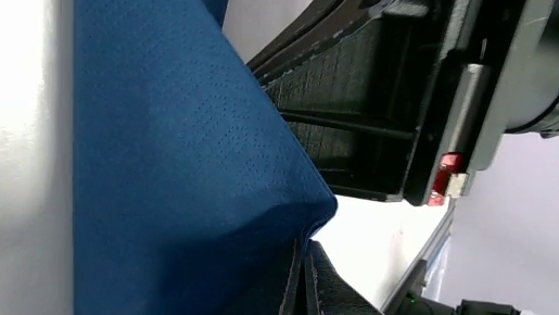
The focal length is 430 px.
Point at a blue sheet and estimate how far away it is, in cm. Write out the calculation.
Location: (175, 162)
Edges: (73, 142), (297, 142)
Size in pixels = 297 - 73 = 224 px
Physical size ≈ 6.3 cm
Depth = focal length × physical size / size in pixels = 430 × 6.3 / 224 = 12.1 cm
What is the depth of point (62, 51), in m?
0.110
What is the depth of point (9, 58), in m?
0.100
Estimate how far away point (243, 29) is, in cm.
16.7
